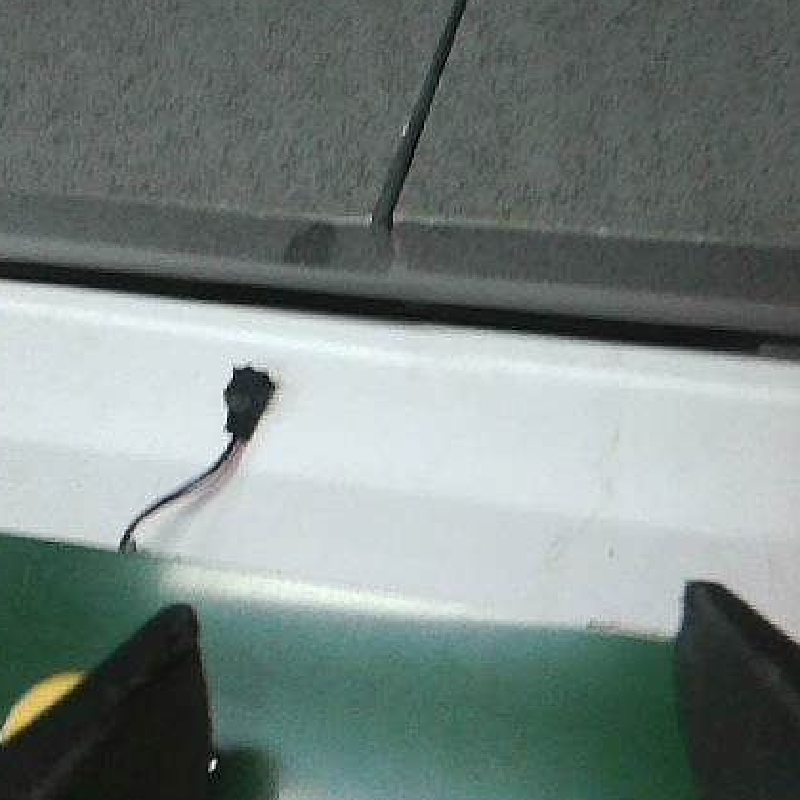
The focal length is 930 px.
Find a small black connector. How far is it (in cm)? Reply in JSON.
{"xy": [251, 388], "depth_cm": 47.9}
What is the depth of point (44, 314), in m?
0.55
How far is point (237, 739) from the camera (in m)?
0.33
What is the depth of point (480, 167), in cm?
42.3
